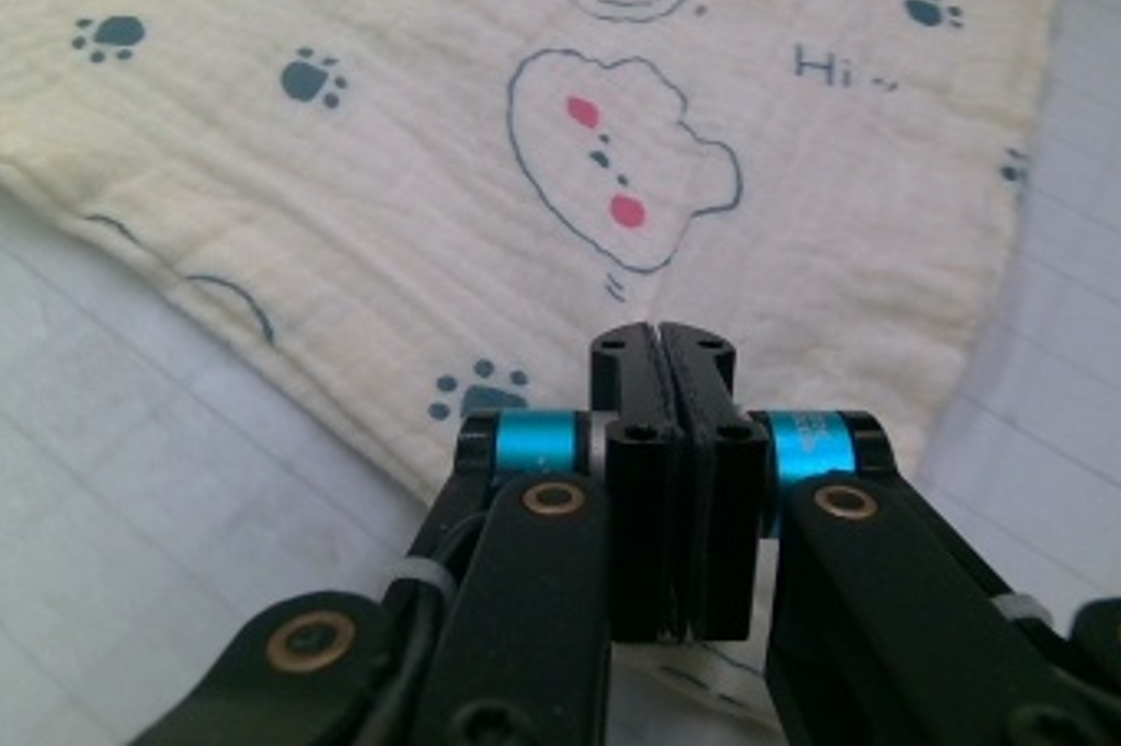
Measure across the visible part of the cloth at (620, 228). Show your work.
True size ≈ 18.9 cm
Endpoints: (64, 228), (1014, 228)
Size in the image = 1014 - 64 = 950 px
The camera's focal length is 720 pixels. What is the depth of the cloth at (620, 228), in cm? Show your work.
Depth = focal length · true size / size in the image = 720 · 18.9 / 950 = 14.3 cm
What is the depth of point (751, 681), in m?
0.09
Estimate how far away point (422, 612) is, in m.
0.06
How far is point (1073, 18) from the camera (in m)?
0.19
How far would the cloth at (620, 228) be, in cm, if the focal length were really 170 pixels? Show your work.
Depth = focal length · true size / size in the image = 170 · 18.9 / 950 = 3.4 cm
